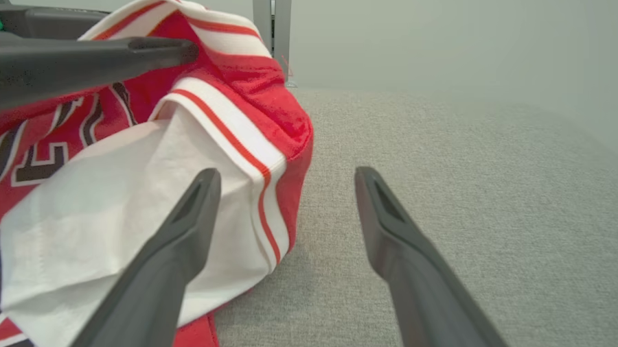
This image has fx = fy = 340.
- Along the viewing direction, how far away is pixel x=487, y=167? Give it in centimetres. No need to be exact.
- 31 cm.
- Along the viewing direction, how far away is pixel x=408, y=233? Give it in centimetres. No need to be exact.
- 8 cm.
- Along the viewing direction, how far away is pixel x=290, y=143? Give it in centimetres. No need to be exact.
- 14 cm.
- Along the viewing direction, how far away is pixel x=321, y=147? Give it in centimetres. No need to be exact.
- 31 cm.
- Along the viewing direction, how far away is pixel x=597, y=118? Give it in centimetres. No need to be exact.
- 76 cm.
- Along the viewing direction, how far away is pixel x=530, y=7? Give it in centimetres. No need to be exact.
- 62 cm.
